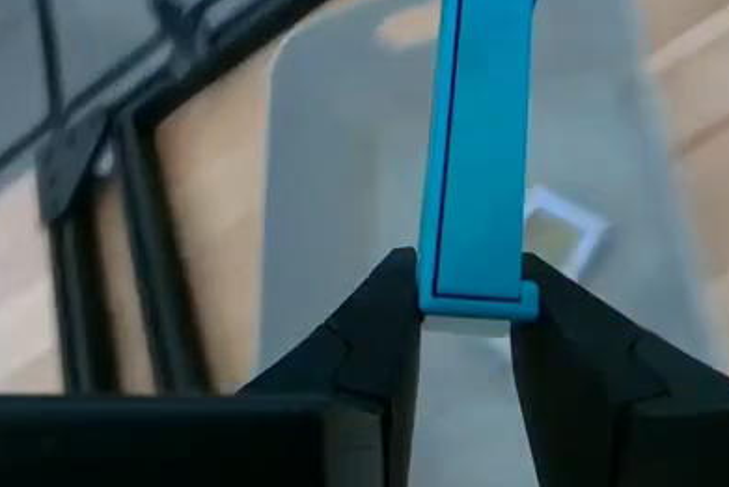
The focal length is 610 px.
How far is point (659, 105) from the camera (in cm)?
25.7
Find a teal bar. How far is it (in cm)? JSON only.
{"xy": [481, 111], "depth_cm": 8.9}
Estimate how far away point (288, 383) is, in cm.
6.1
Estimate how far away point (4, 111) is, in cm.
199.2
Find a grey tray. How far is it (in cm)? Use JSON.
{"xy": [360, 127], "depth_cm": 28.5}
